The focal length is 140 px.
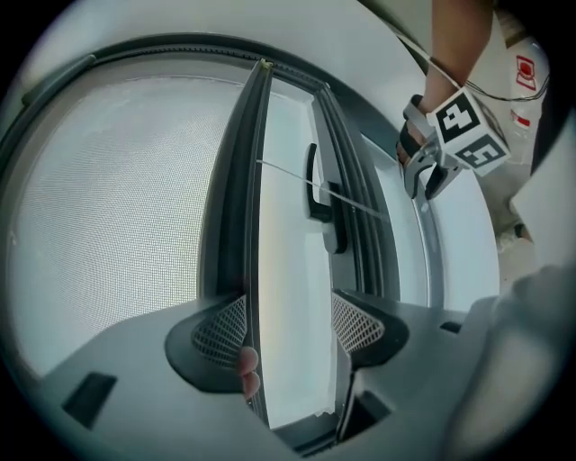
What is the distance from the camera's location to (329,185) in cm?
18.0

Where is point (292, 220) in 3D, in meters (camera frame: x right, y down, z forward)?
(0.006, -0.013, 0.200)

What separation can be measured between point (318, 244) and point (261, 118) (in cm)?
18.6

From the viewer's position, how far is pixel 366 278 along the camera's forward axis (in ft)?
0.46

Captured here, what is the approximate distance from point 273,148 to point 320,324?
0.30 meters

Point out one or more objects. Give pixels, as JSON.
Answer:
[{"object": "thin pull cord", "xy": [297, 176]}, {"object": "black window handle", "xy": [311, 189]}, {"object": "grey mesh insect screen", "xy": [108, 207]}]

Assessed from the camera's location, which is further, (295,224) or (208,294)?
(295,224)

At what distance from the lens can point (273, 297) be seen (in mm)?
164

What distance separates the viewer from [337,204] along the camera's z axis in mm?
189

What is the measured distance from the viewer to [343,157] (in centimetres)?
17.1

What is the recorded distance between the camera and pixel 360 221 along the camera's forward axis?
0.16 metres

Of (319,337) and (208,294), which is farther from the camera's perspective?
(319,337)

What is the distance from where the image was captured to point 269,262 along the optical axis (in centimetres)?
17.3

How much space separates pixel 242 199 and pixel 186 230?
3.82 inches

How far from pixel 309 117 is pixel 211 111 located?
0.25 m

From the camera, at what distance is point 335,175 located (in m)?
0.18

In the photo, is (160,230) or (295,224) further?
(295,224)

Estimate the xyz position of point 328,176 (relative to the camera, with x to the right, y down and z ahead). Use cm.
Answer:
(6.1, -7.8, 18.8)
